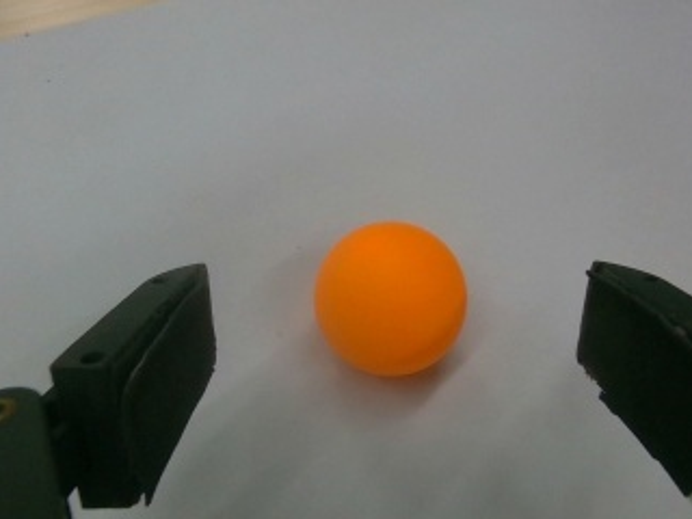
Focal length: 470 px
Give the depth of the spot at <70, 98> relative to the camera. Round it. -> 18 centimetres.
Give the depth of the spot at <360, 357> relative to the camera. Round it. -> 11 centimetres.
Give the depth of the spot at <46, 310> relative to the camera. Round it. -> 13 centimetres.
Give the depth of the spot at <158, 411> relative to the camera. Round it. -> 7 centimetres.
